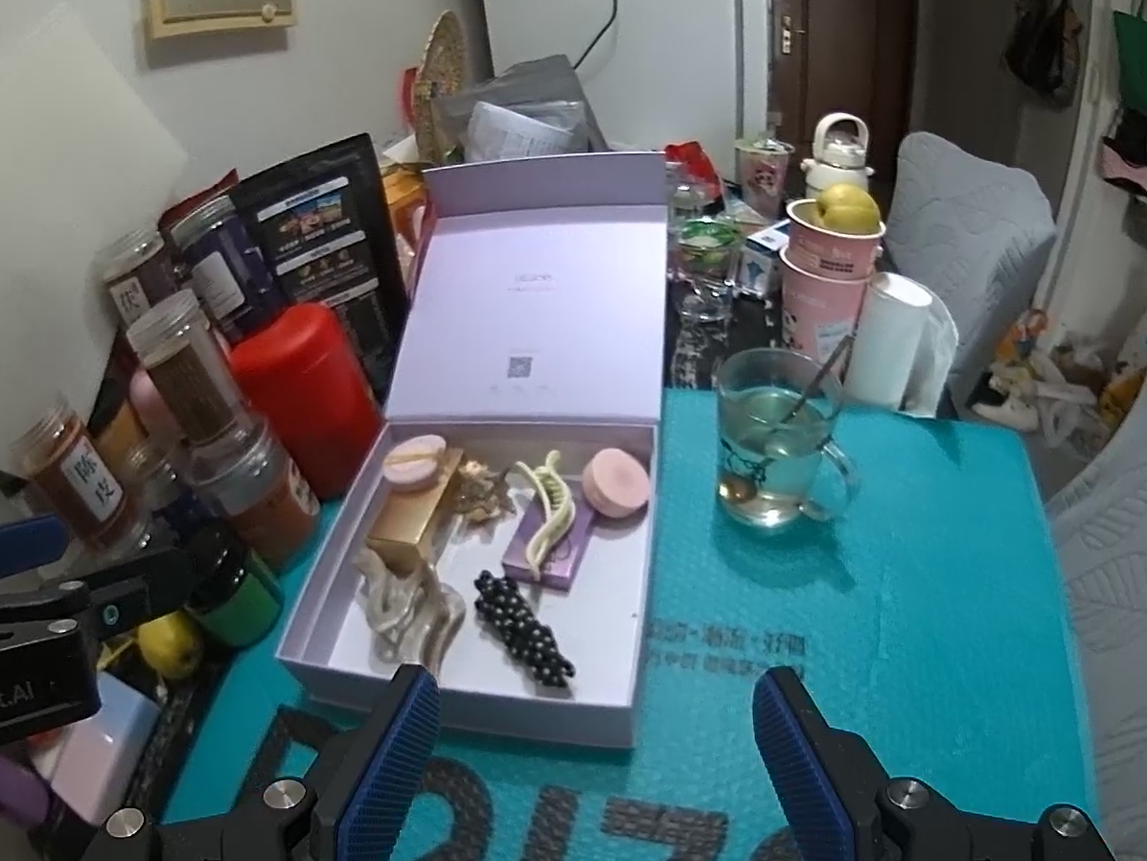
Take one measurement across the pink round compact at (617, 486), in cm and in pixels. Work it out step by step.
Real size ~ 5.0 cm
Edges: (595, 455), (635, 512)
Apparent size = sqrt((635 - 595)**2 + (512 - 455)**2) = 70 px
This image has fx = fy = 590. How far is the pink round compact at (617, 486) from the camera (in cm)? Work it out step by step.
Depth = focal length * real size / apparent size = 590 * 5.0 / 70 = 42.1 cm
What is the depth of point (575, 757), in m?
0.33
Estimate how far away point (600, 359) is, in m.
0.44
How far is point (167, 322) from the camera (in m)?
0.30
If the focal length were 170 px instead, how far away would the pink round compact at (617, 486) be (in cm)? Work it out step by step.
Depth = focal length * real size / apparent size = 170 * 5.0 / 70 = 12.1 cm
